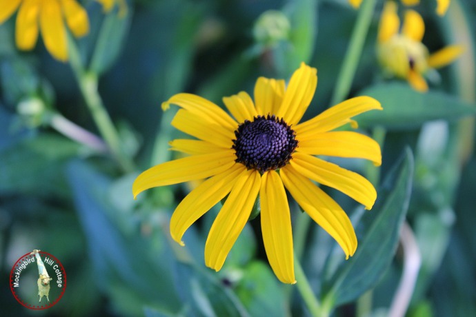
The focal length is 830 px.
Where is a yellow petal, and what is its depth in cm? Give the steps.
Pixel: (277, 226)
Endpoints: (269, 171), (285, 282)
Size in the image = sqrt((285 - 269)^2 + (282 - 171)^2) = 112 px
Real size: about 2.6 cm
Distance = focal length * real size / size in the image = 830 * 2.6 / 112 = 19.3 cm
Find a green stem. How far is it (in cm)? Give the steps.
Pixel: (96, 105)
Endpoints: (67, 36), (127, 170)
Size in the image = sqrt((127 - 67)^2 + (170 - 36)^2) = 147 px
Real size: about 5.2 cm
Distance = focal length * real size / size in the image = 830 * 5.2 / 147 = 29.4 cm
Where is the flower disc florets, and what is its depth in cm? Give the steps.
Pixel: (264, 143)
Endpoints: (232, 147), (296, 140)
Size in the image = sqrt((296 - 232)^2 + (147 - 140)^2) = 64 px
Real size: about 1.6 cm
Distance = focal length * real size / size in the image = 830 * 1.6 / 64 = 20.8 cm
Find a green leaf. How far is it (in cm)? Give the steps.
Pixel: (375, 237)
Endpoints: (342, 303), (412, 157)
Size in the image = sqrt((412 - 342)^2 + (303 - 157)^2) = 162 px
Real size: about 4.2 cm
Distance = focal length * real size / size in the image = 830 * 4.2 / 162 = 21.5 cm
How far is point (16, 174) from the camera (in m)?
0.310
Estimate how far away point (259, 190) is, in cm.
19.9
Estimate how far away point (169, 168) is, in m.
0.201
